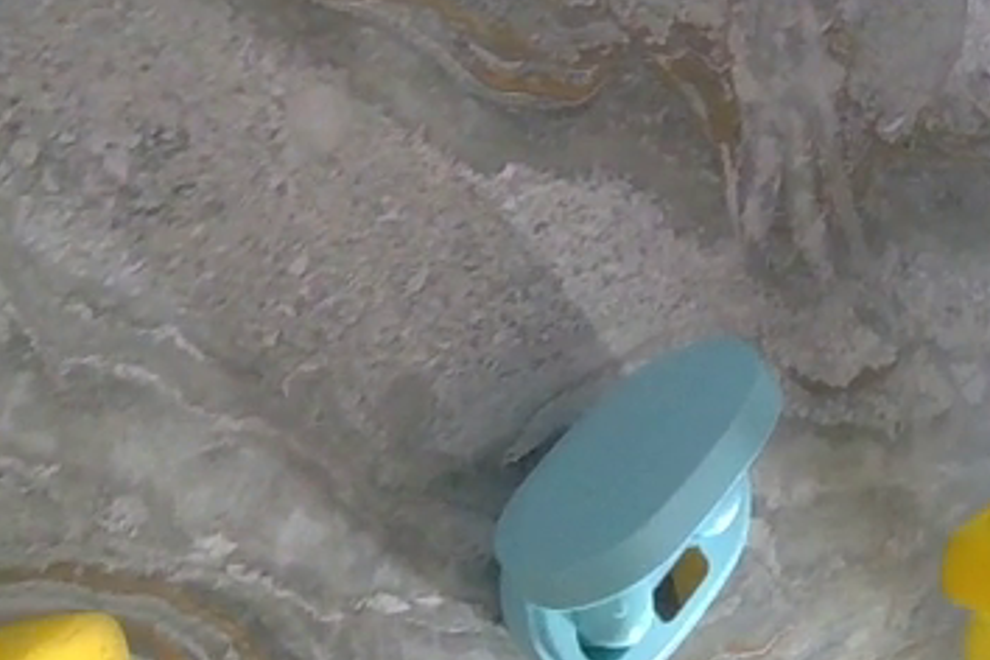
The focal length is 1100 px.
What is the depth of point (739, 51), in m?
0.26
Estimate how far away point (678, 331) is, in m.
0.24
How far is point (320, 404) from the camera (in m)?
0.19
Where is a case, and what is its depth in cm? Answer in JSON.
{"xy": [636, 518], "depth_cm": 17.3}
